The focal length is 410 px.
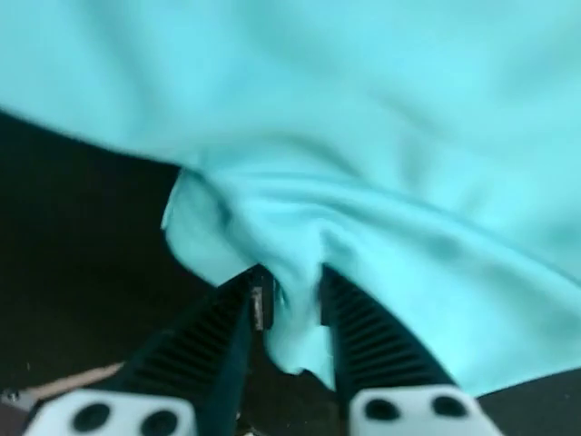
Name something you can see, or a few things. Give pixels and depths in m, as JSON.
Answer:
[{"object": "teal shirt", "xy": [381, 145], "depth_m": 0.120}]

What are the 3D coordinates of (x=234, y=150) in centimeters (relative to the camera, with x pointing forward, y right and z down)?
(12.1, -1.5, -1.8)

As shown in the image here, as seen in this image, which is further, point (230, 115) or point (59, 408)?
point (230, 115)

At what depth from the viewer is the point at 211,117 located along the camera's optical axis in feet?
0.39

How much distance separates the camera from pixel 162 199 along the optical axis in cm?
13.7

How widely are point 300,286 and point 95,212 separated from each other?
0.244ft

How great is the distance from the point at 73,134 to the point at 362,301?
9.5cm

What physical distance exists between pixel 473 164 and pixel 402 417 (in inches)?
3.07

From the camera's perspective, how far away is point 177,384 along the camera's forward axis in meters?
0.08

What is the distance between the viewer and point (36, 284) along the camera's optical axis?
0.16 metres

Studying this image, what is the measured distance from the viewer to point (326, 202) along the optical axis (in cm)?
12.6

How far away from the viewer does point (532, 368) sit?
0.15 meters

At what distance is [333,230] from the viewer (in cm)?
12.9

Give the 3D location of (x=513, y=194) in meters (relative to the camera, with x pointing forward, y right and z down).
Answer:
(0.125, 0.069, -0.005)

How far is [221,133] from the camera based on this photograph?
119 millimetres

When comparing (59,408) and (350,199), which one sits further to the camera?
(350,199)

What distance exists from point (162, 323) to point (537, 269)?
13.5cm

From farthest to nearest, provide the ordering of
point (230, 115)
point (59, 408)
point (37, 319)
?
point (37, 319) → point (230, 115) → point (59, 408)
